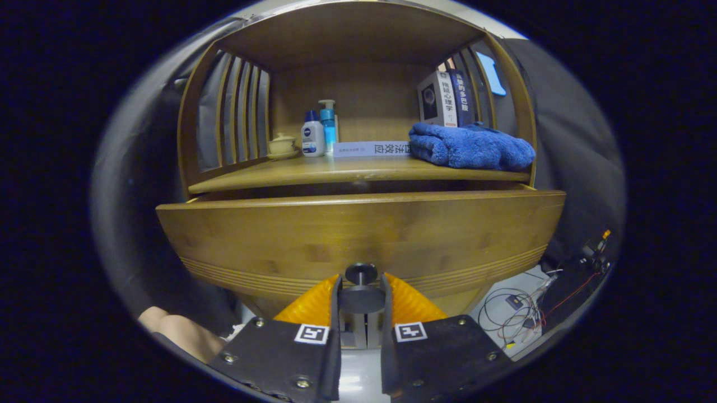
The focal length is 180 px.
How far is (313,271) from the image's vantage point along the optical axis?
0.150 metres

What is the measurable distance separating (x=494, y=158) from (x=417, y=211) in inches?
6.11

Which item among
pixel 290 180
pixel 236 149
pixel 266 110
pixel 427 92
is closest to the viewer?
pixel 290 180

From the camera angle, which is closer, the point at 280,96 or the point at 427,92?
the point at 427,92

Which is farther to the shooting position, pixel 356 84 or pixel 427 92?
pixel 356 84

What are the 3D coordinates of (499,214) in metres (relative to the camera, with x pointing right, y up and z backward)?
(0.127, -0.006, -0.136)

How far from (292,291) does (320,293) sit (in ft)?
0.213

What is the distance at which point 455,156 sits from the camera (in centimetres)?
18.6

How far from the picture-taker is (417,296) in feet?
0.341

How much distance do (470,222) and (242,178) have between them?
264 mm

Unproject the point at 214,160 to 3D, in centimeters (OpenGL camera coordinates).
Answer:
(-28.9, 10.8, -25.7)

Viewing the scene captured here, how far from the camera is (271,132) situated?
1.537 feet

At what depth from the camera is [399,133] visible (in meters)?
0.495

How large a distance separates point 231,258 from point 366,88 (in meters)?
0.567

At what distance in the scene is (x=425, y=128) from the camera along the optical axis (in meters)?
0.247

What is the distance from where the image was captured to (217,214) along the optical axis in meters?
0.130

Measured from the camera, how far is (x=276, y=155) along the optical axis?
410mm

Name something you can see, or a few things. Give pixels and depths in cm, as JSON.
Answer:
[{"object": "saucer", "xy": [283, 156], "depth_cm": 41.7}, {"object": "countertop", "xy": [347, 170], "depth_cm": 19.4}, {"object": "folded blue towel", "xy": [470, 146], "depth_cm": 17.8}, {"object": "flat-lying book", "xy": [372, 149], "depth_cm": 35.6}]
